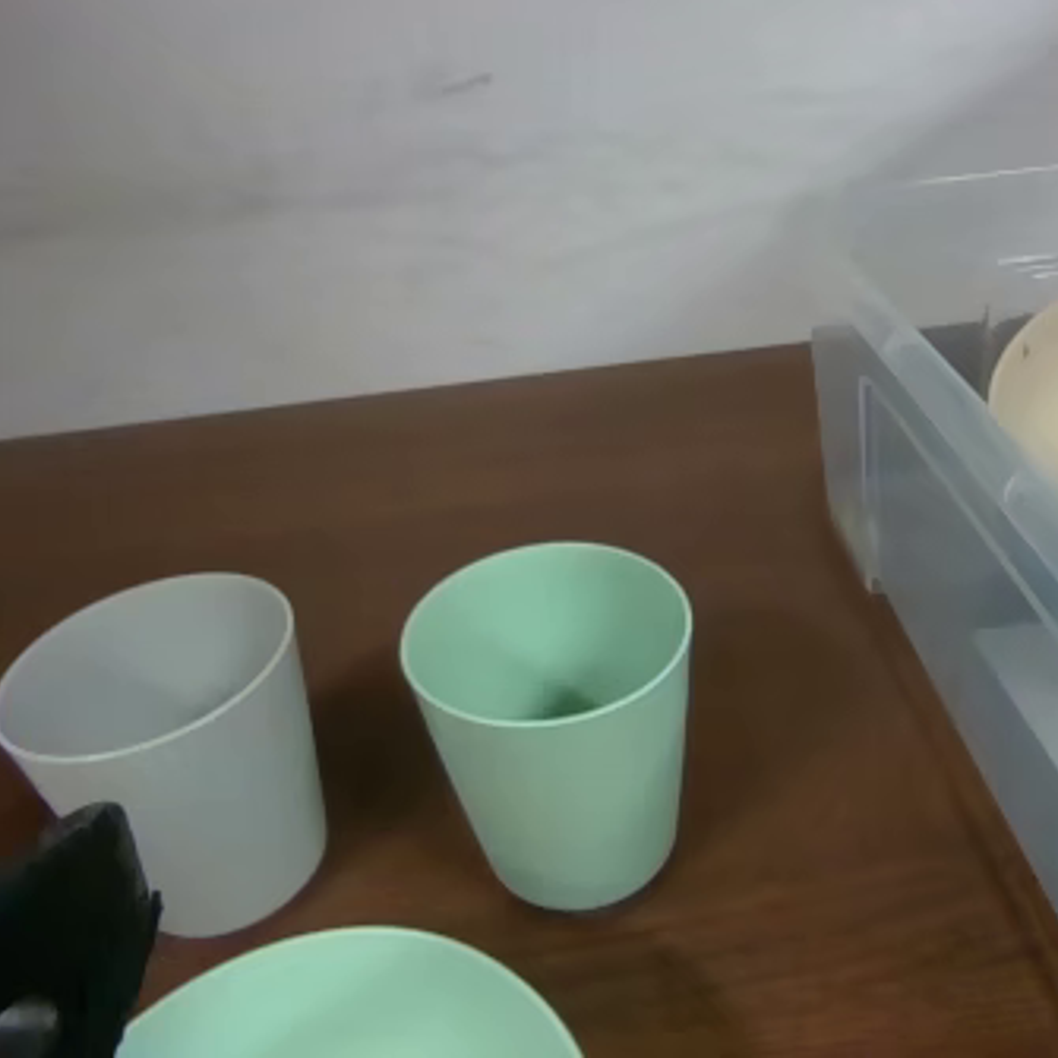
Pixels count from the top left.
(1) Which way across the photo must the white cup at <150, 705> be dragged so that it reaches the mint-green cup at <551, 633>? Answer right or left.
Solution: Right.
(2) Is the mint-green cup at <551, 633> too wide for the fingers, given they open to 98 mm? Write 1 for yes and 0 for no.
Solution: 0
